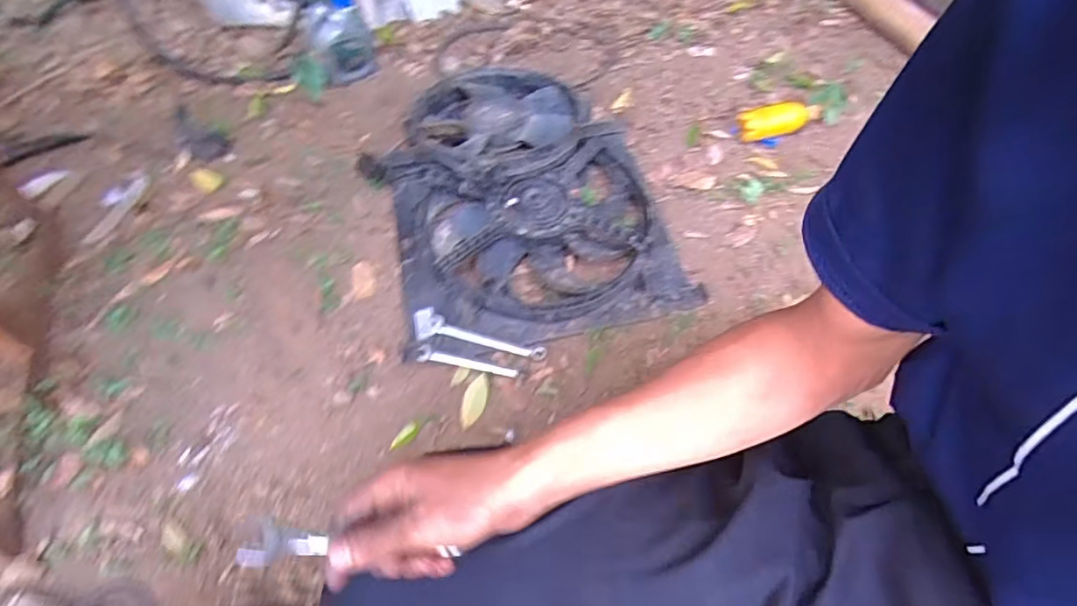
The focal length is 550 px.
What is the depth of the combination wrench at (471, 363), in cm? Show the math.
Opposite edges: (419, 351), (516, 369)
True size across the view ≈ 14.6 cm
Apparent size = √((516 - 419)² + (369 - 351)²) = 99 px
Distance = focal length × true size / apparent size = 550 × 14.6 / 99 = 81.1 cm
